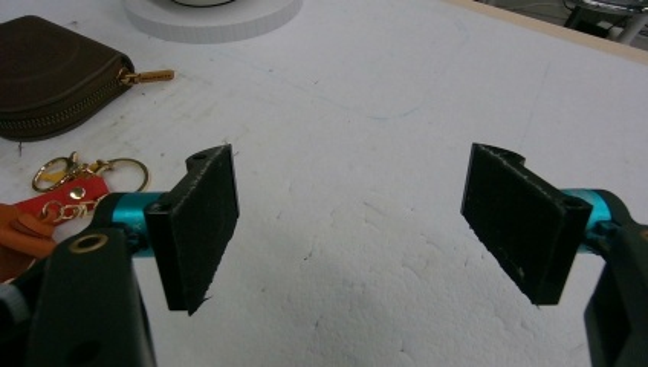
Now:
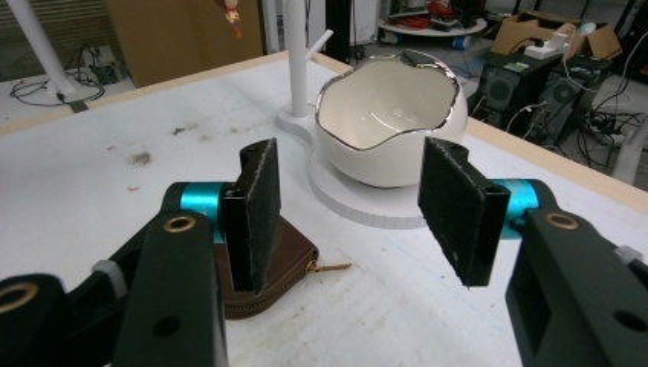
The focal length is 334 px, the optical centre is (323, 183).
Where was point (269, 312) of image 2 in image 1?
[84, 127]
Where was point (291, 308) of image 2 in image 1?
[109, 119]
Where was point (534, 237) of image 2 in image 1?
on the gripper
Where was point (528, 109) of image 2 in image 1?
out of view
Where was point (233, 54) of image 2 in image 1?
out of view
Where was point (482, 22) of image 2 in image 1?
out of view
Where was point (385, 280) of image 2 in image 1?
[213, 82]
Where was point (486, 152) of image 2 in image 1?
out of view
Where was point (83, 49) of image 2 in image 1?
out of view
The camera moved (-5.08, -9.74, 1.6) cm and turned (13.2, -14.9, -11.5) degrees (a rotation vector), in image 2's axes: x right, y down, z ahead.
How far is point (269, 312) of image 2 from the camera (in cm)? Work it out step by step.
Same point in image 1: (84, 127)
Lens distortion: small
Without the rotation = (84, 127) rotated by (-13.2, 14.9, 11.5) degrees = (206, 175)
Disparity in y = 175 − 312 = -137 px
Pixels from centre = 175 − 183 = -8 px
Depth = (focal length × move down − pixels from centre × move ahead) ÷ disparity = (334 × (-9.74) − (-8) × 1.6) ÷ (-137) = (-3253.16 − (-12.8)) ÷ (-137) = -3240.36 ÷ (-137) = 23.7 cm
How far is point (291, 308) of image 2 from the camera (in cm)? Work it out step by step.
Same point in image 1: (109, 119)
Lens distortion: small
Without the rotation = (109, 119) rotated by (-13.2, 14.9, 11.5) degrees = (227, 172)
Disparity in y = 172 − 308 = -136 px
Pixels from centre = 172 − 183 = -11 px
Depth = (focal length × move down − pixels from centre × move ahead) ÷ disparity = (334 × (-9.74) − (-11) × 1.6) ÷ (-136) = (-3253.16 − (-17.6)) ÷ (-136) = -3235.56 ÷ (-136) = 23.8 cm
